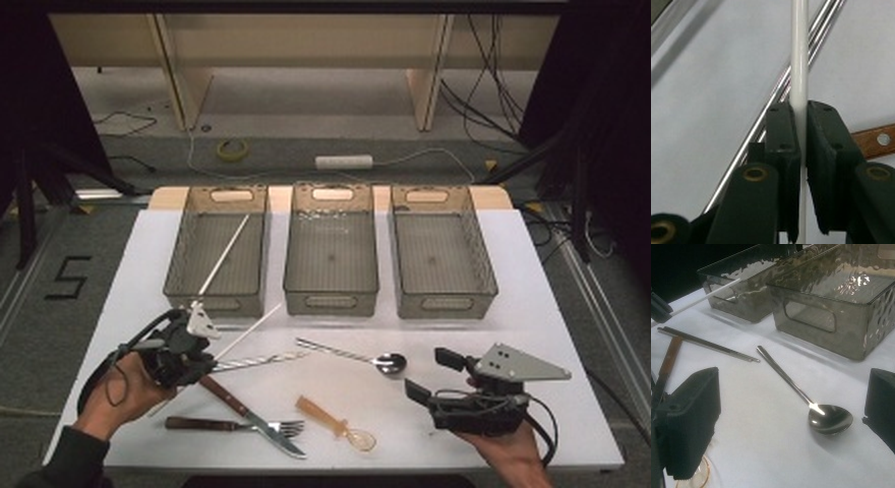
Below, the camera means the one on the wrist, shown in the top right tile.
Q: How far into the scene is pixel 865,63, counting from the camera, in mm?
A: Around 159 mm.
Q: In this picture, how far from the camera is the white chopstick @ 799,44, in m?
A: 0.099 m from the camera.
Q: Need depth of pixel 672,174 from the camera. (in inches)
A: That's 6.7 in.
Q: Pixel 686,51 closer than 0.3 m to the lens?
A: yes
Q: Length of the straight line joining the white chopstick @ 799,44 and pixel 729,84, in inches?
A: 3.0 in or so.
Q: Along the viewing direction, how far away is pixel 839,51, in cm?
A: About 16.2 cm from the camera.
